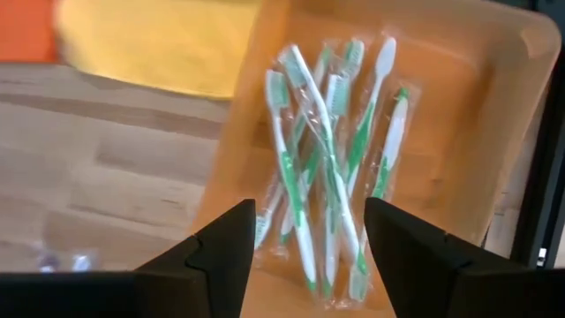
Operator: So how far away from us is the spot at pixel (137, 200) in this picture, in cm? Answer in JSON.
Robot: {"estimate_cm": 26.7}
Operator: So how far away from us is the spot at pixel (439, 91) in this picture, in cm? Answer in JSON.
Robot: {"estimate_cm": 23.6}
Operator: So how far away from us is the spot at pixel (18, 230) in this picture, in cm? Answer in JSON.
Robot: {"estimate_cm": 27.7}
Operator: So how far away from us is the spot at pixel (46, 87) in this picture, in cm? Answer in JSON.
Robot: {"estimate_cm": 26.5}
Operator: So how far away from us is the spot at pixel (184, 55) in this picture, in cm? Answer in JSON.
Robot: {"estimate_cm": 25.1}
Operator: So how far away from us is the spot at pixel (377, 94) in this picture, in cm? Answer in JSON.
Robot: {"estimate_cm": 23.5}
